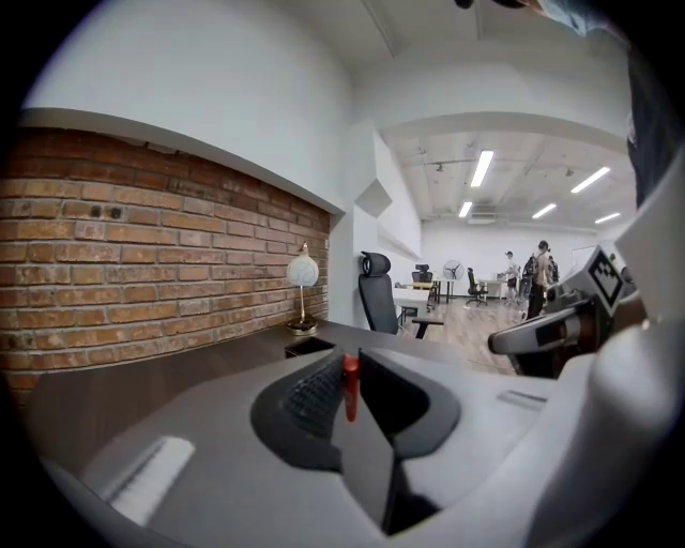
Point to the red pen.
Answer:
(350,389)

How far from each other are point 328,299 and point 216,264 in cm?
73.0

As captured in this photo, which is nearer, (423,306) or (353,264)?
(353,264)

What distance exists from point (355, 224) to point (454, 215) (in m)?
5.335

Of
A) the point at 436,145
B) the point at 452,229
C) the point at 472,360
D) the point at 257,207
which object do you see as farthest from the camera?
the point at 452,229

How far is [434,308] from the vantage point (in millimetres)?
3877

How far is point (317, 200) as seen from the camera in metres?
0.836

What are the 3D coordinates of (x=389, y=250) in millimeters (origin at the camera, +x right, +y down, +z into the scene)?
(747, -338, 2543)

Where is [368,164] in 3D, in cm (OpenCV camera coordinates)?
(16.6, -69.4, 92.1)

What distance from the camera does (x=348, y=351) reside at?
53.2cm

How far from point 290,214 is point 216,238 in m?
0.400

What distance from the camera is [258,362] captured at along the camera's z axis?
16.73 inches

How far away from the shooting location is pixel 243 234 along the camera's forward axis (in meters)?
0.596

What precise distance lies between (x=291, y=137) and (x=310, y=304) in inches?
35.18

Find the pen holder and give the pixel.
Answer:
(311, 346)

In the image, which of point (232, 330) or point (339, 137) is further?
point (339, 137)

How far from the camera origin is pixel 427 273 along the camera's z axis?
12.383 feet

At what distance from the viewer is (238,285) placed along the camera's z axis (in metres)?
0.584

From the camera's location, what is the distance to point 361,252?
1087 millimetres
